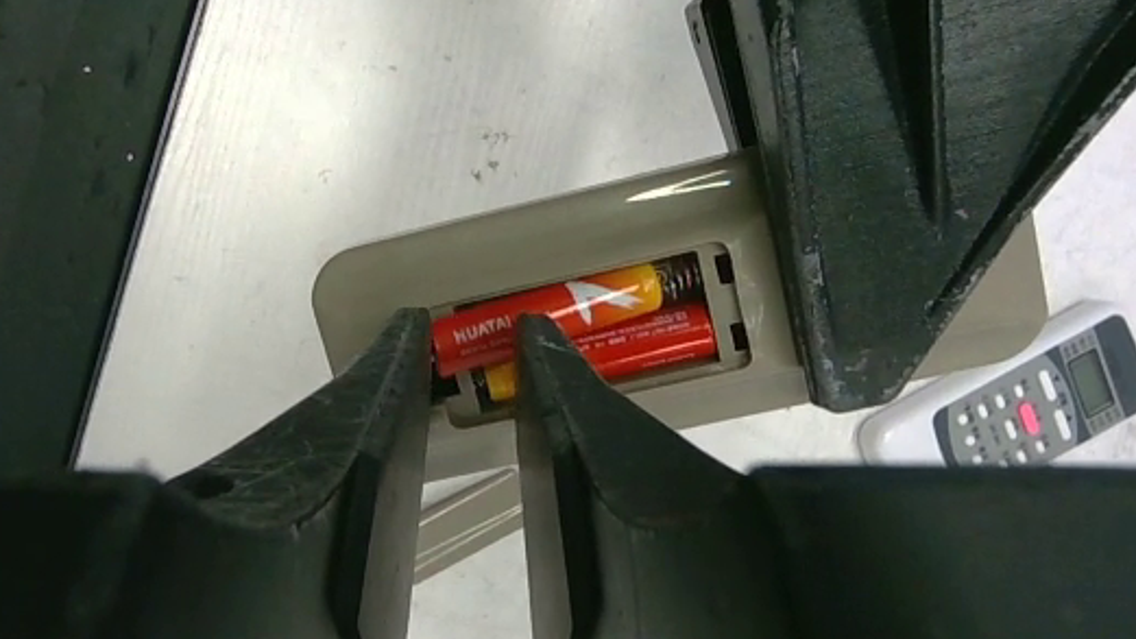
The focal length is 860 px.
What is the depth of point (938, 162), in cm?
13.2
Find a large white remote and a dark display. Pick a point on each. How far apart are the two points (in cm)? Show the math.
Large white remote: pixel (1021, 411), depth ≈ 35.9 cm
Dark display: pixel (1089, 374), depth ≈ 36.5 cm
Gap in the image plane ≈ 3.6 cm
Depth gap = 36.5 − 35.9 = 0.6 cm
Straight-line distance = √(gap in the image plane² + depth gap²) = √(3.6² + 0.6²) = 3.6 cm
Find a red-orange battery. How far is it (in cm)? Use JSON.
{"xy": [677, 334], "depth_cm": 15.4}
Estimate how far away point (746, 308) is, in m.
0.150
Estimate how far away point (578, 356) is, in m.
0.118
